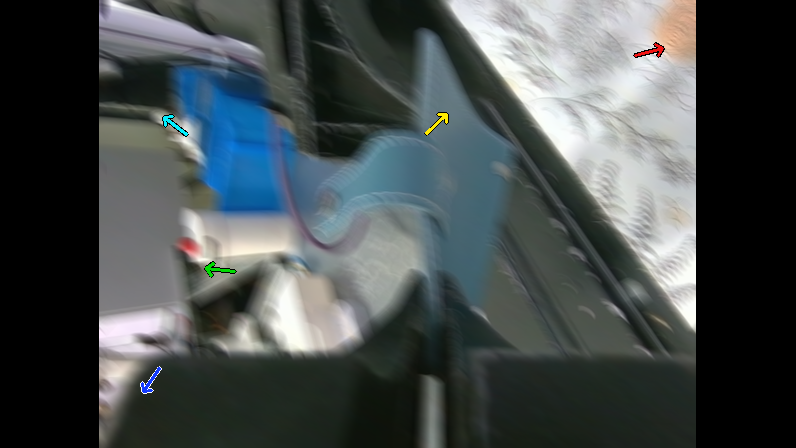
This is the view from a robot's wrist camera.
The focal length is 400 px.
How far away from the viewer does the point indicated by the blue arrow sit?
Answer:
3.4 cm
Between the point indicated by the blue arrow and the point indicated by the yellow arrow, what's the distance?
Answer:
12.5 cm
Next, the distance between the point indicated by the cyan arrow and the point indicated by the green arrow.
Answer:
142.2 cm
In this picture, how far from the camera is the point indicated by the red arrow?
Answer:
23.9 cm
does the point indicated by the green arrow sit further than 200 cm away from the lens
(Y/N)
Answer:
Y
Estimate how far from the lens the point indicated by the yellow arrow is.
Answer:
14.1 cm
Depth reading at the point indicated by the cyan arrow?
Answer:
126.0 cm
